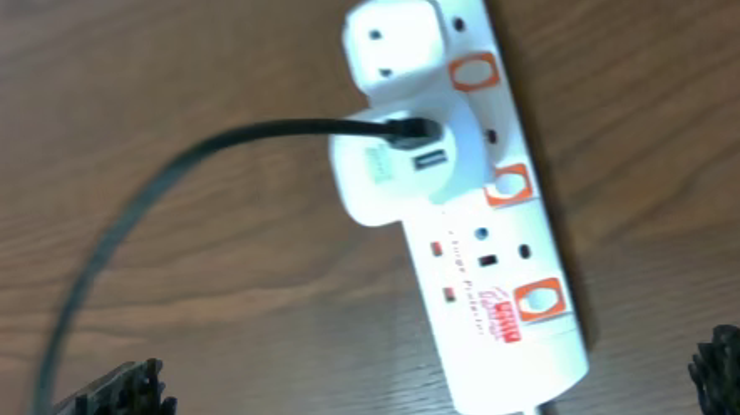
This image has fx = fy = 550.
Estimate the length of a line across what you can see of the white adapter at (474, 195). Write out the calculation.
Actual size ≈ 7.5 cm
Endpoints: (377, 225), (534, 178)
Size in pixels = √((534 - 377)² + (225 - 178)²) = 164 px
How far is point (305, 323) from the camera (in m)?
0.309
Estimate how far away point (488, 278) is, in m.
0.251
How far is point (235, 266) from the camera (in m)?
0.322
